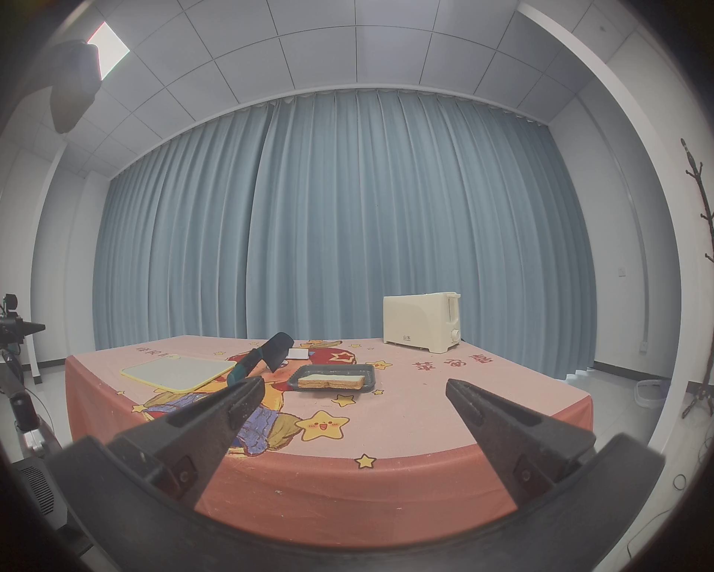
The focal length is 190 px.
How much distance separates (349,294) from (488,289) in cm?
96.3

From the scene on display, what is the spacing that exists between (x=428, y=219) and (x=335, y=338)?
1.007 m

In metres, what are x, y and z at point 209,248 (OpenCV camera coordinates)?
(-1.139, -0.287, 1.261)

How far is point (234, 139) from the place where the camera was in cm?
134.5

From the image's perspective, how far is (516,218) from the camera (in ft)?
3.990

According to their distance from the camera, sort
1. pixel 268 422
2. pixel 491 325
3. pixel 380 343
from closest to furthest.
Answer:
pixel 268 422, pixel 380 343, pixel 491 325

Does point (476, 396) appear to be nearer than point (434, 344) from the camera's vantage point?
Yes

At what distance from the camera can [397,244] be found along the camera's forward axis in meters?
1.214

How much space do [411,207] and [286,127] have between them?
129.8 centimetres

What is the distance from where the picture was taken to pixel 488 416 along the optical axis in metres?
0.061

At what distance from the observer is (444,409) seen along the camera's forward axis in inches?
8.68

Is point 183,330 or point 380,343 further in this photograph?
point 183,330

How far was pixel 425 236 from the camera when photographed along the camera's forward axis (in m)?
1.224

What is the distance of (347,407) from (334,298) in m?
0.965

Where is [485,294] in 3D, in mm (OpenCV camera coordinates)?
(892, 56, 1189)

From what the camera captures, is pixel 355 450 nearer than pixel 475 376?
Yes

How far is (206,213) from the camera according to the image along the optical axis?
1266mm

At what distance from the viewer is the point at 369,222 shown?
4.083 ft

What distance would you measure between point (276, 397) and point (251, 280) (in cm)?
111.5

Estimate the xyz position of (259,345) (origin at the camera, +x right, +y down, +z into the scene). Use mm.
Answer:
(-348, 212, 634)

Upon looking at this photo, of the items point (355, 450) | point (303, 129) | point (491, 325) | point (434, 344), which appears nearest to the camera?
point (355, 450)

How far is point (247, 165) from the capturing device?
4.244 ft

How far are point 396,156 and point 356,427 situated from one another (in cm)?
159.8
